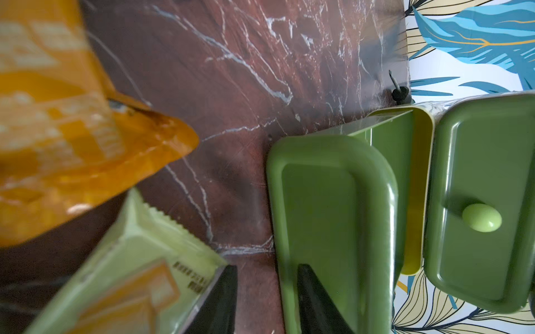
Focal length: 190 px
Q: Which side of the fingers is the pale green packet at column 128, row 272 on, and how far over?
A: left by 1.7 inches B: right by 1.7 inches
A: A
